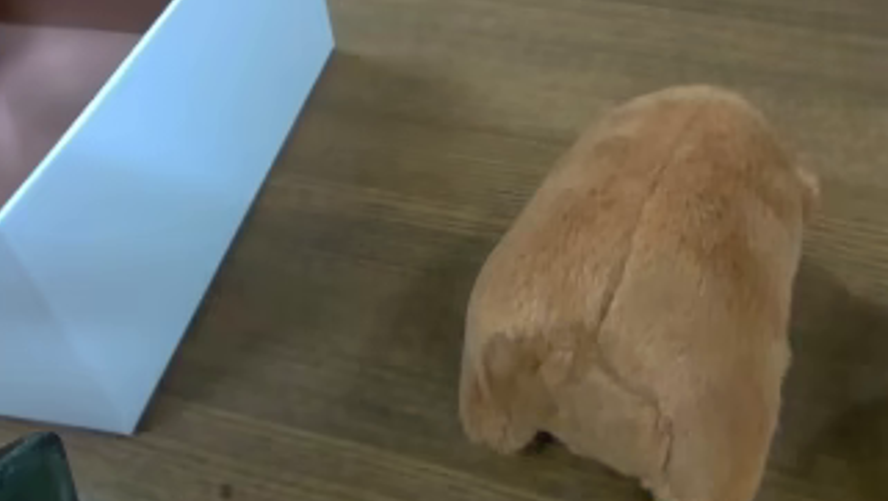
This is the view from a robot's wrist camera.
Query: If the brown plush were knocked straight sideways toward the farther of the photo's left and right edges, which edge would it head for, left or right?
Result: left
Query: Does the brown plush lie within pixel columns width / 2 to width?
Result: yes
